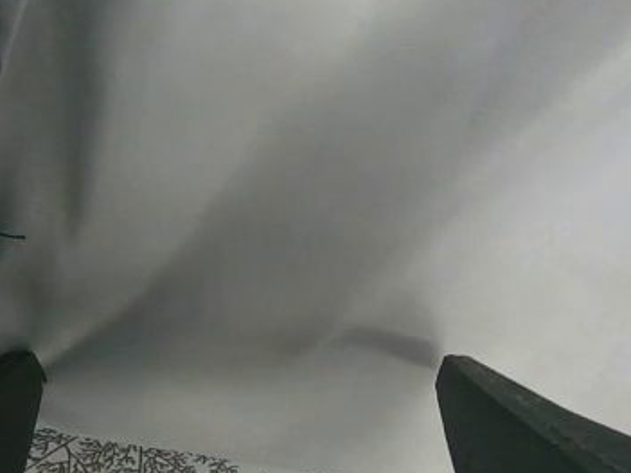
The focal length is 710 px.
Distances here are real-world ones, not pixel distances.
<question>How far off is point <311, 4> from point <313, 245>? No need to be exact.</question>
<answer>Roughly 5 centimetres</answer>
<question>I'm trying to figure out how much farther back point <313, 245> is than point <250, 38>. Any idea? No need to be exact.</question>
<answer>Roughly 2 centimetres</answer>
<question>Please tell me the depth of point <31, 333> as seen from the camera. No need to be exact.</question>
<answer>Roughly 14 centimetres</answer>
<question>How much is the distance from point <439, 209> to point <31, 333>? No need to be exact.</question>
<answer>Roughly 9 centimetres</answer>
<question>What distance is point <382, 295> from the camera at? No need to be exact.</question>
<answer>Roughly 15 centimetres</answer>
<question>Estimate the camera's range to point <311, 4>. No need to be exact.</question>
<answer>Roughly 12 centimetres</answer>
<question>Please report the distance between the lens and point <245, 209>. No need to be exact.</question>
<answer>Roughly 14 centimetres</answer>
